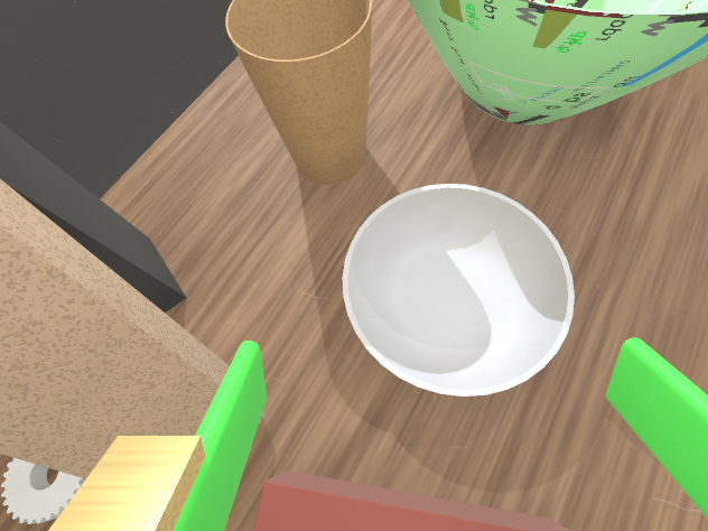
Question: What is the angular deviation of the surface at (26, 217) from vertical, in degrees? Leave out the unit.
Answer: 0

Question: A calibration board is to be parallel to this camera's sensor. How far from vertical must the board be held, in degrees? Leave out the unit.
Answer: 66

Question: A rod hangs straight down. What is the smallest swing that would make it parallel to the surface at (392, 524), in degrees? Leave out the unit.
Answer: 90

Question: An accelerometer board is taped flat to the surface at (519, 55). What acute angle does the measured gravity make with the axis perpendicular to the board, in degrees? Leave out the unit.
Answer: 66

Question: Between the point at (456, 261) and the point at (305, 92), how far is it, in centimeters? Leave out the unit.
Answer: 12.5

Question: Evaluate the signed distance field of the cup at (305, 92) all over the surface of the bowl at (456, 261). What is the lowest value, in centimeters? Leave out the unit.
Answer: 4.3

